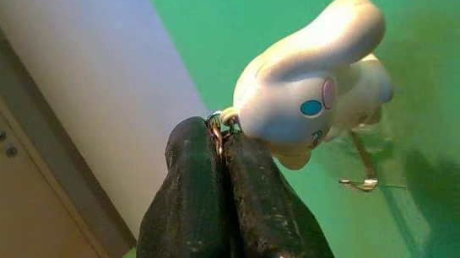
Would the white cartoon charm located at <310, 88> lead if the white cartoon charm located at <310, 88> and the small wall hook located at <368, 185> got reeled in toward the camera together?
yes
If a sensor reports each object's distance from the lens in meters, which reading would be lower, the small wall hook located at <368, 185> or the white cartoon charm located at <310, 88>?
the white cartoon charm
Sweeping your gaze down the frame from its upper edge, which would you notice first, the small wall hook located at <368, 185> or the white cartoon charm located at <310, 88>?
the white cartoon charm
